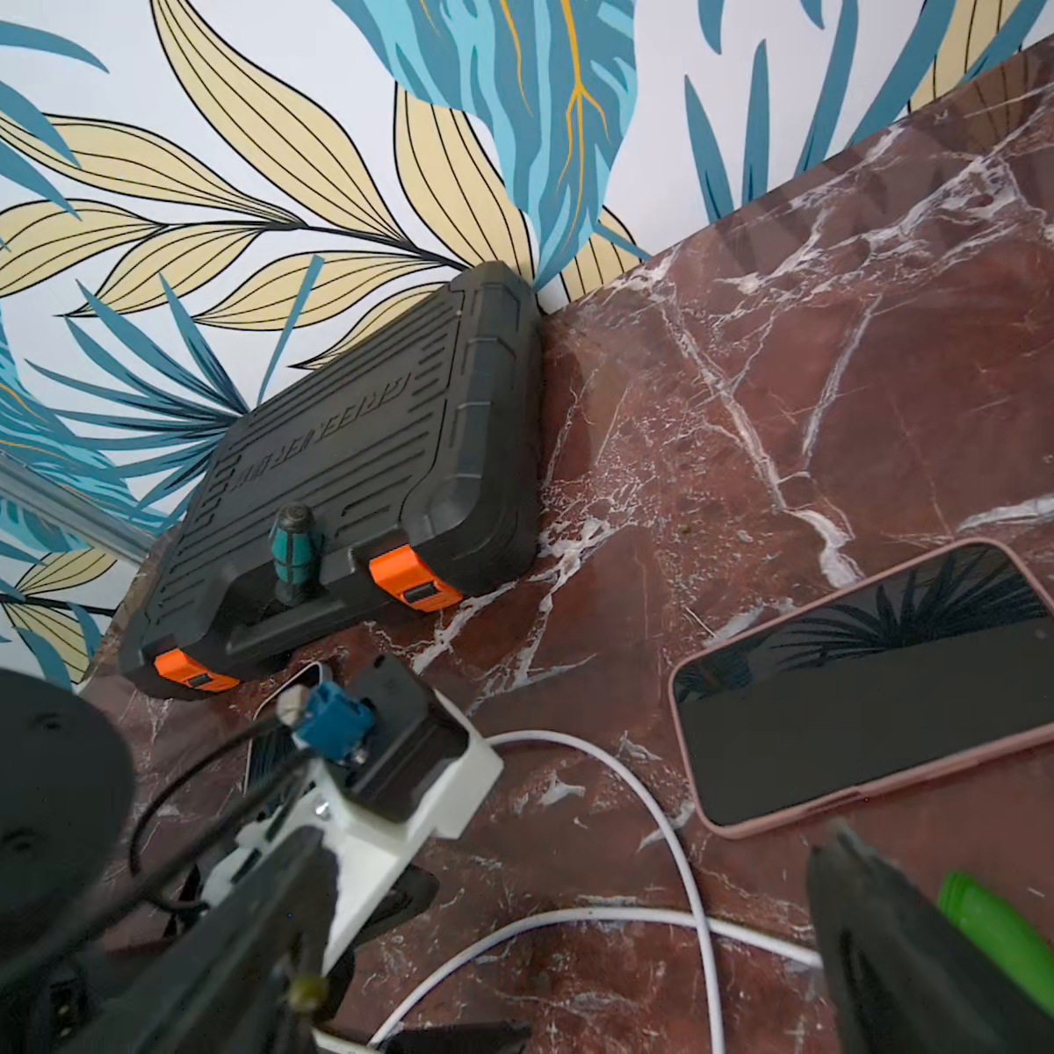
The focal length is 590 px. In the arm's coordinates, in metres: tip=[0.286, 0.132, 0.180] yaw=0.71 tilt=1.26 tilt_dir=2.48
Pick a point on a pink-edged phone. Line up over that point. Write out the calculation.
Pink-edged phone: pixel (931, 671)
Going straight down, the gripper lands at: (829, 985)
Error right in the image ≈ 0.066 m
Error up in the image ≈ 0.087 m
Image right, in the arm's axes = (cos(yaw), sin(yaw)) = (cos(0.71), sin(0.71)) = (0.758, 0.652)
Image up, in the arm's axes = (-sin(yaw), cos(yaw)) = (-0.652, 0.758)
Move = error right × image right + error up × image up = 0.066 × (0.758, 0.652) + 0.087 × (-0.652, 0.758) = (-0.007, 0.109) m
Target = tip + move = (0.286, 0.132) + (-0.007, 0.109) = (0.279, 0.241) m
Length of the move = √((-0.007)² + 0.109²) = 0.109 m
Lined up before the move (within 0.02 m)? 0.109 ≥ 0.02, so no
